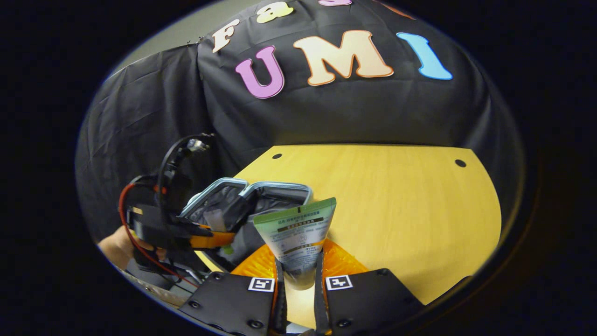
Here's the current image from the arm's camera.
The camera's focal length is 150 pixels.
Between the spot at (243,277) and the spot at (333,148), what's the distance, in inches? Roughly 27.5 inches.
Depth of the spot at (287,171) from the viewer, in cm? Its depth is about 64.7 centimetres.
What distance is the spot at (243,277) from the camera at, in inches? 2.5 inches.
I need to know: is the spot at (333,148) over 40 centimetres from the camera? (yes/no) yes
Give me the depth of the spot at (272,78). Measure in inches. 22.1 inches from the camera.
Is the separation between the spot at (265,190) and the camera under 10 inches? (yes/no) no
